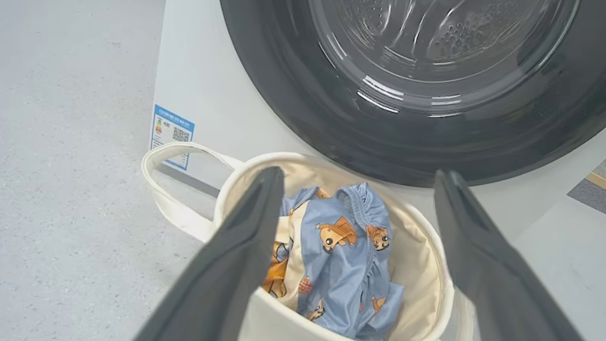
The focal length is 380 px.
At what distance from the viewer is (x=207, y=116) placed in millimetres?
620

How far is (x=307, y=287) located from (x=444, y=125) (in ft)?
0.842

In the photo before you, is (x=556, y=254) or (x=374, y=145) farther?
(x=556, y=254)

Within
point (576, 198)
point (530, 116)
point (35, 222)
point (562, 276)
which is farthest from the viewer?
point (576, 198)

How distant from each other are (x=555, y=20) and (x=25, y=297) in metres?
0.725

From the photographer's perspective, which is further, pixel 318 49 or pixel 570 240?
pixel 570 240

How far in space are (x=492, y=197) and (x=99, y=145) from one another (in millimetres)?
691

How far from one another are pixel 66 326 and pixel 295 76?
42.4cm

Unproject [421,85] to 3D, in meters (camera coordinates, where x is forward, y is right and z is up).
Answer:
(0.478, 0.155, 0.112)

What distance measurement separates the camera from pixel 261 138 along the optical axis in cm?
60.5

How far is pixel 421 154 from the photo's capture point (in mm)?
477

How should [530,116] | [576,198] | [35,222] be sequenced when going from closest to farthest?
[530,116], [35,222], [576,198]

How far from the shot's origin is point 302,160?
1.861 feet

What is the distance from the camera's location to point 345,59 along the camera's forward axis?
481 mm

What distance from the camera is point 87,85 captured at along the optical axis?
860 millimetres

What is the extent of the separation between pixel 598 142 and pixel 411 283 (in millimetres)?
312

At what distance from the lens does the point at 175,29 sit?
1.776ft

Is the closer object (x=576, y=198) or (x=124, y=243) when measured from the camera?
(x=124, y=243)

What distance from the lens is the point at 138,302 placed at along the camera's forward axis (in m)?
0.580

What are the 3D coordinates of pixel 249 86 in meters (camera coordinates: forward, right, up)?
(0.552, -0.075, 0.119)

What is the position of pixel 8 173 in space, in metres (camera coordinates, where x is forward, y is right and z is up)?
(0.669, -0.456, -0.003)

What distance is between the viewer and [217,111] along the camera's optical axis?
60.6 cm

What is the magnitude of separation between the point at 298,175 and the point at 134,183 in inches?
12.39
